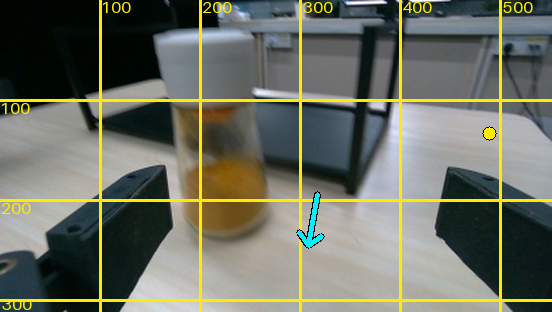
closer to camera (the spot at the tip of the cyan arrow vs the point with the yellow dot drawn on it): spot at the tip of the cyan arrow
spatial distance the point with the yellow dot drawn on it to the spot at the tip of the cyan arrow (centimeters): 32.5
